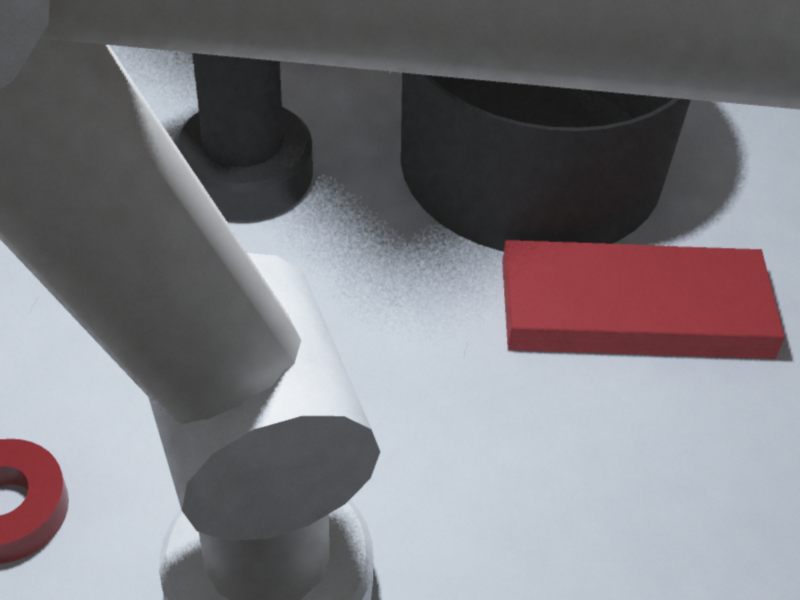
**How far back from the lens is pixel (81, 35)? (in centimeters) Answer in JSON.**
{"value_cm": 32.3}

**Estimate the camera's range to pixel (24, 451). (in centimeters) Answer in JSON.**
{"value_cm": 67.5}

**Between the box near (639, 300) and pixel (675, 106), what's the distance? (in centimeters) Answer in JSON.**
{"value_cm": 12.5}

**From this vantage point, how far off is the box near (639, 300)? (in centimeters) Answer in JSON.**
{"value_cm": 76.4}

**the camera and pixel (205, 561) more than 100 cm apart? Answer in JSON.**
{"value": false}

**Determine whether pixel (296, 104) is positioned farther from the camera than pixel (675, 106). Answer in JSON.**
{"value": true}

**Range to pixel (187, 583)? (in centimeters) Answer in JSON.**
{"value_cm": 60.8}

